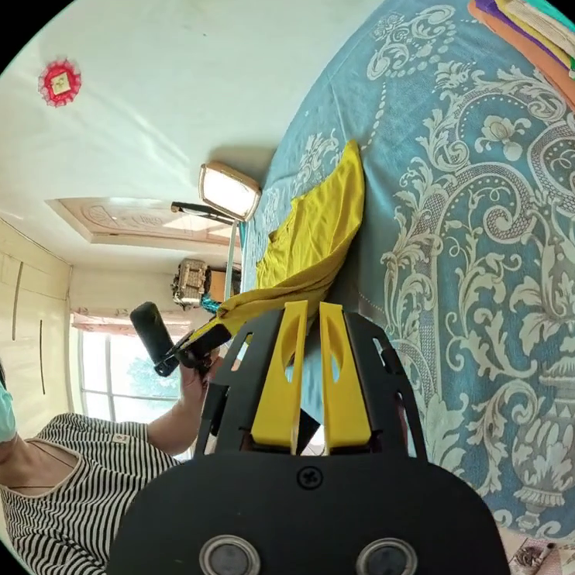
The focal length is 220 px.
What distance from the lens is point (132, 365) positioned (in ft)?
11.182

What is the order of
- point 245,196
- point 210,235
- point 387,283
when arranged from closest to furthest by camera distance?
point 387,283 < point 245,196 < point 210,235

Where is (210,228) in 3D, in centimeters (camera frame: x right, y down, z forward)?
(-88.2, -67.1, 238.0)

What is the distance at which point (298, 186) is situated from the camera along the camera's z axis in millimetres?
691

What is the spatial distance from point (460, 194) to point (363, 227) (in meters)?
0.175

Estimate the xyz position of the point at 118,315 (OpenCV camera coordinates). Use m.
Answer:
(-3.035, 0.417, 3.245)

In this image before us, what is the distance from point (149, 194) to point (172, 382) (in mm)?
3486

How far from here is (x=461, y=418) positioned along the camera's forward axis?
133 millimetres

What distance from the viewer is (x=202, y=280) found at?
3.018 metres

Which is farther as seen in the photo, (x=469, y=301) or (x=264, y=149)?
(x=264, y=149)

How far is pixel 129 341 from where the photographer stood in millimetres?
3434

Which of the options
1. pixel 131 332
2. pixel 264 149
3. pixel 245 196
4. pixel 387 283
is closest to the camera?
pixel 387 283

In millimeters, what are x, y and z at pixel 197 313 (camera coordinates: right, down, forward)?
(-1626, 439, 3755)

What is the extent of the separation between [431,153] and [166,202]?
6.676 feet

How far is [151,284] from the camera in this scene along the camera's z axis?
3.548m

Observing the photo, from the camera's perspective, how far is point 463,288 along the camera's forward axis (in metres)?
0.168

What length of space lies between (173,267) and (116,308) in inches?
52.97

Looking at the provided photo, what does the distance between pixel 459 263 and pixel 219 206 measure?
1.642m

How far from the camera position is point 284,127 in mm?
934

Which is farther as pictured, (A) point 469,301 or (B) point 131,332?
(B) point 131,332

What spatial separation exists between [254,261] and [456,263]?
1.144m

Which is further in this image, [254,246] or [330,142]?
[254,246]

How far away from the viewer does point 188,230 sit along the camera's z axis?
2410 mm
